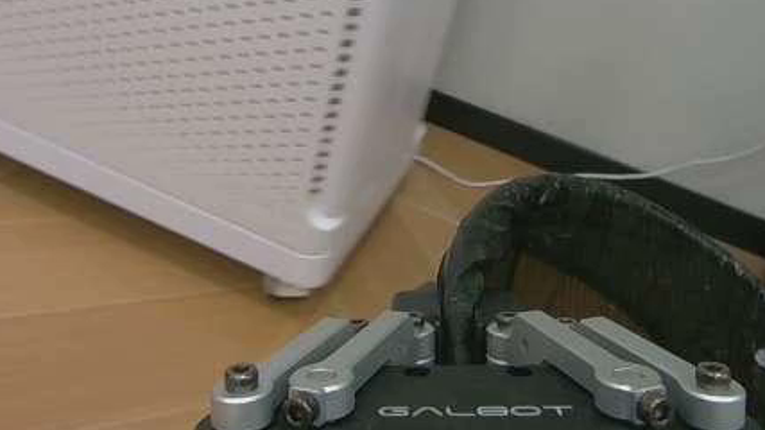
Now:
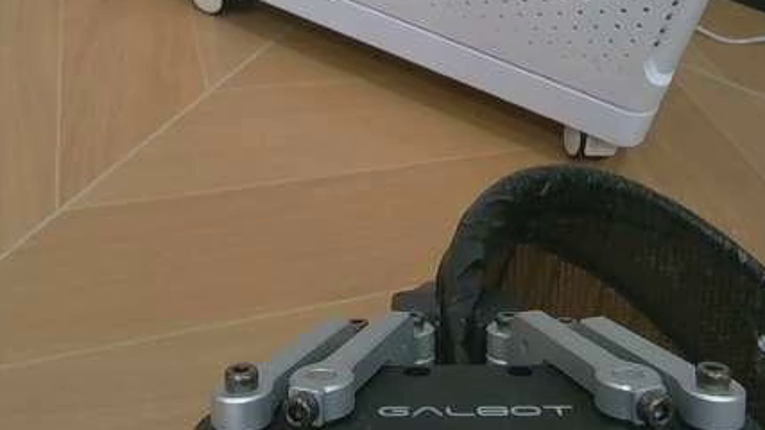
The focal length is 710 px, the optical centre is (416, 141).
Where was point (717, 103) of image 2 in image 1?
[441, 242]
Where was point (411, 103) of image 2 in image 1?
[121, 243]
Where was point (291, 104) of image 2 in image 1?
out of view
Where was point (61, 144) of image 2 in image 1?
out of view
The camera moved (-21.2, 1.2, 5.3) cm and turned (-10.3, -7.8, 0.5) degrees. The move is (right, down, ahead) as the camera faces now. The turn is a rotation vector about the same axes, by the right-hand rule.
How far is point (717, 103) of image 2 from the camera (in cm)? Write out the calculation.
In image 1: (441, 242)
Lens distortion: small
Without the rotation = (441, 242) rotated by (10.3, 7.8, -0.5) degrees = (539, 113)
Shift in x = 539 - 717 = -178 px
Pixels from centre = 539 - 416 = 123 px
Depth = (focal length * move right - pixels from centre * move ahead) / shift = (710 * (-21.2) - 123 * 5.3) / (-178) = (-15052 - 651.9) / (-178) = -15703.9 / (-178) = 88.2 cm
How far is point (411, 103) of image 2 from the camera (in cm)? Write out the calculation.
In image 1: (121, 243)
Lens distortion: small
Without the rotation = (121, 243) rotated by (10.3, 7.8, -0.5) degrees = (232, 115)
Shift in x = 232 - 411 = -179 px
Pixels from centre = 232 - 416 = -184 px
Depth = (focal length * move right - pixels from centre * move ahead) / shift = (710 * (-21.2) - (-184) * 5.3) / (-179) = (-15052 - (-975.2)) / (-179) = -14076.8 / (-179) = 78.6 cm
